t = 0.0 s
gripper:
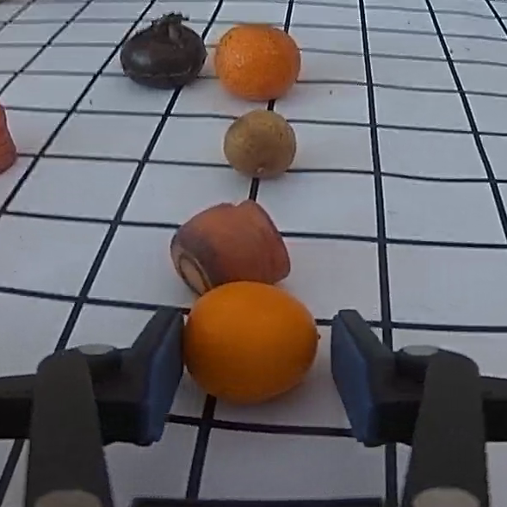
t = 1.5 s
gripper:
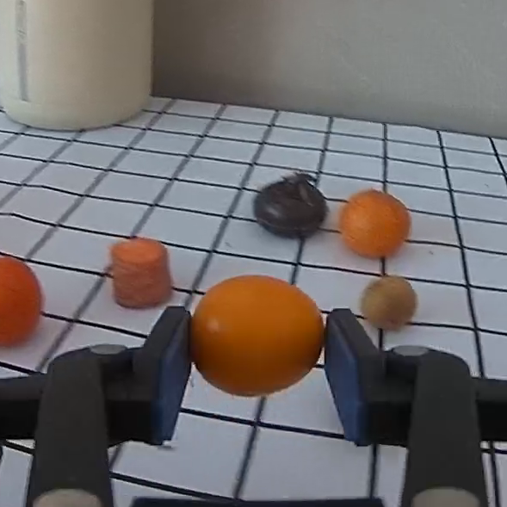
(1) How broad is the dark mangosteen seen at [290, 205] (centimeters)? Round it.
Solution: 4
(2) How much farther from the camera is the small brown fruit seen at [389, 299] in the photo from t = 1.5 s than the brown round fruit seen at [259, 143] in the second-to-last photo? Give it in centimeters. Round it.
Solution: 5
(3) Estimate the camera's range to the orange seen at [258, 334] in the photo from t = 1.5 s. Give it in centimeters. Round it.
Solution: 13
